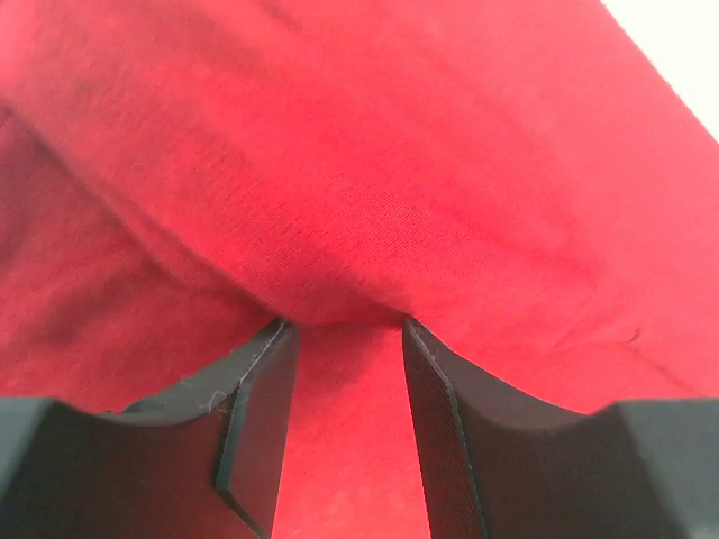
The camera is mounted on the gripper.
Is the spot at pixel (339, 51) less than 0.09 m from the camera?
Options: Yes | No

No

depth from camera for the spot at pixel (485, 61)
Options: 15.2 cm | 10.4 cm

15.2 cm

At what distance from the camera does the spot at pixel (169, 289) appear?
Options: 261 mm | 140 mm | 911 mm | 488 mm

140 mm

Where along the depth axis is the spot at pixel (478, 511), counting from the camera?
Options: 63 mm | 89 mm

63 mm

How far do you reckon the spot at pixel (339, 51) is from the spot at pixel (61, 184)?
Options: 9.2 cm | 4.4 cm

9.2 cm

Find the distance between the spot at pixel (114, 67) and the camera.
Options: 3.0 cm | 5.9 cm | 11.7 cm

11.7 cm

